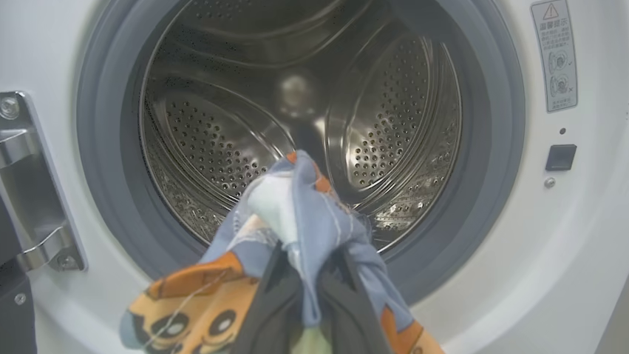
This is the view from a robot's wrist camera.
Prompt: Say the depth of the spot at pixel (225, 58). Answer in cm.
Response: Around 56.5 centimeters.

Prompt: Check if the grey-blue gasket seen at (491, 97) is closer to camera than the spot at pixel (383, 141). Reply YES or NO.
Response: YES.

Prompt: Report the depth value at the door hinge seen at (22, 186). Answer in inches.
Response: Around 10.0 inches.

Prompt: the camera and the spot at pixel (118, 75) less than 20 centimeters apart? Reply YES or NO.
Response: NO.

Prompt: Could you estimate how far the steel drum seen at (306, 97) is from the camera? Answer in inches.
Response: Around 23.6 inches.

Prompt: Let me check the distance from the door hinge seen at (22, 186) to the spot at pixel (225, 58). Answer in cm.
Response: Around 36.9 centimeters.

